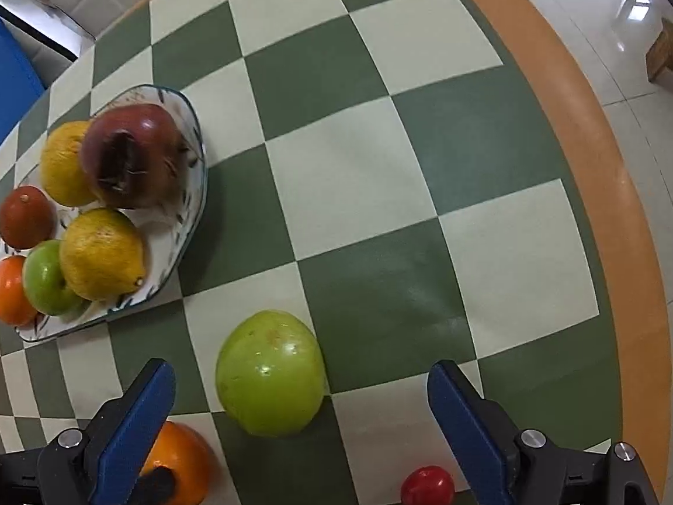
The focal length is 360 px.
If image x increased to the left instead, would the x of the dark red pomegranate minus the x of the loose green apple be positive or negative?
A: negative
B: positive
B: positive
After rotating the image 180 degrees, is the dark red pomegranate on the left or right of the loose green apple?
A: right
B: left
A: right
